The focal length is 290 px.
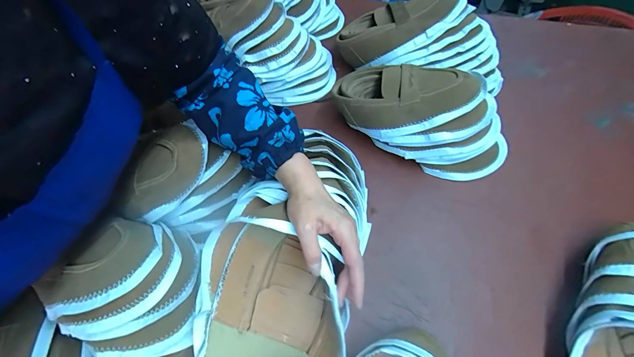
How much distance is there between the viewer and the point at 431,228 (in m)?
0.543

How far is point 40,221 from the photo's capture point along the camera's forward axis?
16.77 inches

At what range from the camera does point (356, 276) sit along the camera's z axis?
1.107 feet

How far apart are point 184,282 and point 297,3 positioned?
26.68 inches

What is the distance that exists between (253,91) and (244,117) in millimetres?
43

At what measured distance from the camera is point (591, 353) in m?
0.395

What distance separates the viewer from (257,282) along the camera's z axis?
1.302 feet

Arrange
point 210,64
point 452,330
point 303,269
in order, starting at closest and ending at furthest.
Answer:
point 210,64, point 303,269, point 452,330

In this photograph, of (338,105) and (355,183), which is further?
(338,105)

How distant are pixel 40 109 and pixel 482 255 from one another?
24.19 inches

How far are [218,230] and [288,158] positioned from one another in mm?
131

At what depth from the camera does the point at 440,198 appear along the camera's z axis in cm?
56.0

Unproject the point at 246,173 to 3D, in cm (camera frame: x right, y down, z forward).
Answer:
(-11.4, -0.9, 47.0)

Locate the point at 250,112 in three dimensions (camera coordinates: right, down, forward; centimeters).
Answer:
(-8.7, -8.7, 38.0)

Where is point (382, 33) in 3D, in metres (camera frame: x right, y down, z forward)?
(0.135, -0.300, 0.600)

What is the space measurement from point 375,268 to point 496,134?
363mm

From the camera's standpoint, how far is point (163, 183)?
0.426 metres

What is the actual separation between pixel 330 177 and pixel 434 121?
0.682 feet

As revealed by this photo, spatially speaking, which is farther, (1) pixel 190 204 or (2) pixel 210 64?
(1) pixel 190 204

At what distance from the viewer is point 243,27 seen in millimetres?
569

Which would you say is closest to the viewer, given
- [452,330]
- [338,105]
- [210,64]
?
[210,64]

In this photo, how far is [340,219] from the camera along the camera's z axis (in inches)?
13.78

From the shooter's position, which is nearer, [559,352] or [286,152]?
[286,152]
